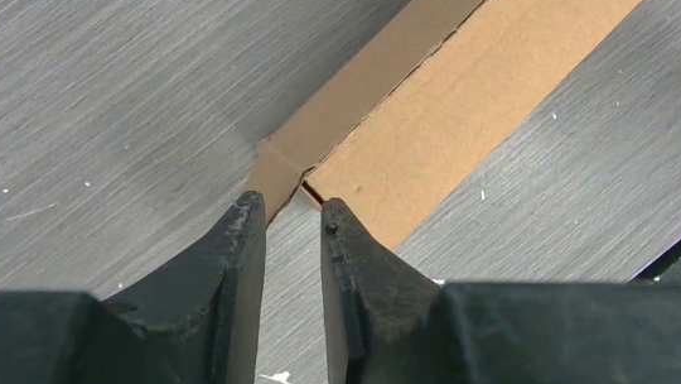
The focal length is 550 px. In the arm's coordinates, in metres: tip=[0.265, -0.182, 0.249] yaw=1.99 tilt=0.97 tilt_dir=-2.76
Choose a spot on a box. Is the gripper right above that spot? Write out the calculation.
Box: at (411, 114)
Where the gripper would land: (277, 195)
Error right in the picture ≈ 0.048 m
Error up in the picture ≈ 0.031 m
Picture right, in the arm's axes = (cos(yaw), sin(yaw)) = (cos(1.99), sin(1.99)) = (-0.407, 0.913)
Picture up, in the arm's axes = (-sin(yaw), cos(yaw)) = (-0.913, -0.407)
Move = error right · picture right + error up · picture up = 0.048 · (-0.407, 0.913) + 0.031 · (-0.913, -0.407) = (-0.048, 0.031) m
Goal = tip + move = (0.265, -0.182) + (-0.048, 0.031) = (0.217, -0.151) m
Distance to move = √((-0.048)² + 0.031²) = 0.057 m
Lined up (within 0.02 m)? 0.057 ≥ 0.02, so no
